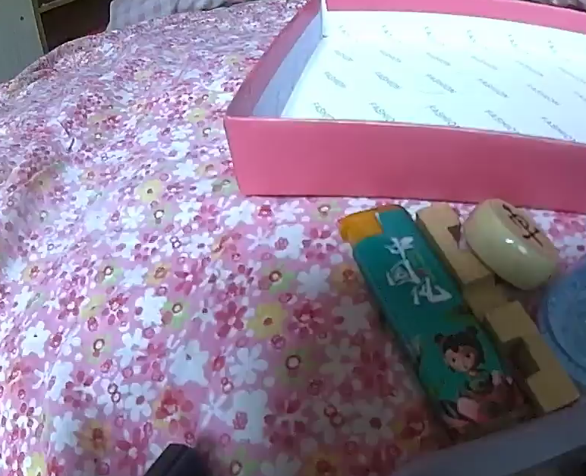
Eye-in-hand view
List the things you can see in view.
A floral cloth, an open pink box, a green lighter, light wooden pieces, a round cream piece with a character on it, and part of a blue round object.

How far from the camera would you say the pink box located at <489, 171> is?
14.5 centimetres.

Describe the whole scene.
A pink floral cloth covers the surface, with an open pink box that has a white patterned inside near the top right. At the lower right is a group of small things: a green lighter, some wooden pieces, a round piece with a Chinese character on it, and part of a blue round object.

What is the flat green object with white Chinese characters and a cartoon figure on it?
It looks like a lighter.

Note to self: check how much farther the point at <17, 372> is from the camera than the green lighter located at <439, 325>.
The gap is 2.6 centimetres.

